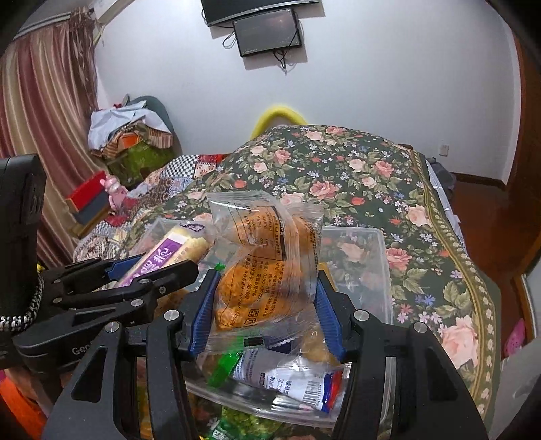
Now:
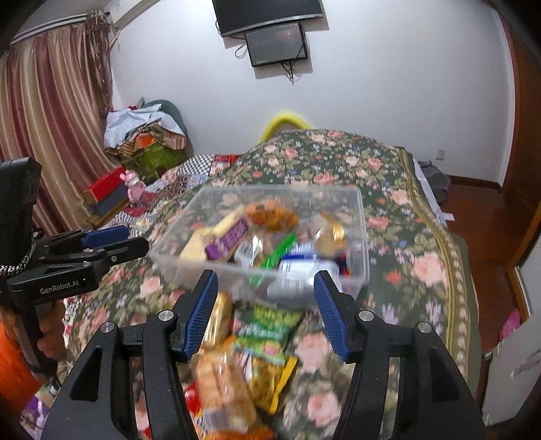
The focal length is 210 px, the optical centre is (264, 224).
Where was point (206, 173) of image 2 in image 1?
[190, 175]
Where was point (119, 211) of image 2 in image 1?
[101, 220]
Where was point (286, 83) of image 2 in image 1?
[278, 74]
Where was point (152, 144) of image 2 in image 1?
[137, 143]
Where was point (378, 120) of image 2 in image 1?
[379, 113]
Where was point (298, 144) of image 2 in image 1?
[290, 144]
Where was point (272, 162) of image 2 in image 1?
[259, 168]
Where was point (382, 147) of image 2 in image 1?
[391, 147]
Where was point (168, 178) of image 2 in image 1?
[151, 182]
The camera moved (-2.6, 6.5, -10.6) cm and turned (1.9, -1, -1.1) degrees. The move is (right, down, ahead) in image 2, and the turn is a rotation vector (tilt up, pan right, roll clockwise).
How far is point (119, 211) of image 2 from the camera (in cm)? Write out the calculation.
Match in image 1: (101, 220)
Lens distortion: too large to triangulate
Depth ≈ 98.1 cm
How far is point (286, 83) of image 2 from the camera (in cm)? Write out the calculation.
Match in image 1: (278, 74)
Lens distortion: too large to triangulate
Depth ≈ 123.8 cm
